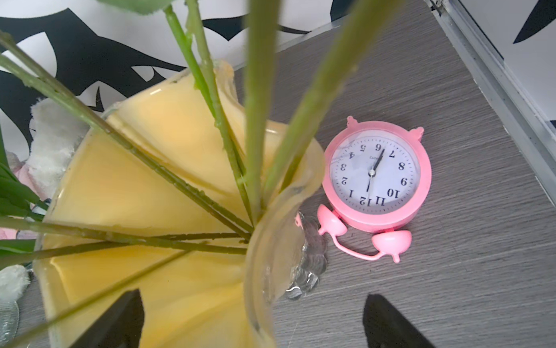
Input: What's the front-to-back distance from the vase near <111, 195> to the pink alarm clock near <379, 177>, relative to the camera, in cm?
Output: 13.7
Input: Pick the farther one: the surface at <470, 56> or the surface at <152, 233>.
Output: surface at <470, 56>
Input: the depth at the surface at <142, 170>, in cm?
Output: 16.3
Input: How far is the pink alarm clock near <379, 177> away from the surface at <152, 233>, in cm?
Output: 22.3
